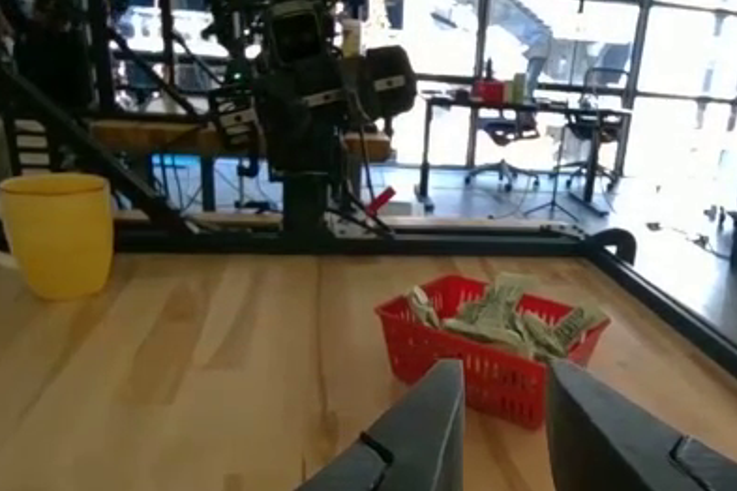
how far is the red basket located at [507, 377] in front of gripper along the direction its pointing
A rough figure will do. 27 centimetres
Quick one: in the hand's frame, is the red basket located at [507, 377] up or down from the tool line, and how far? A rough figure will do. down by 15 centimetres
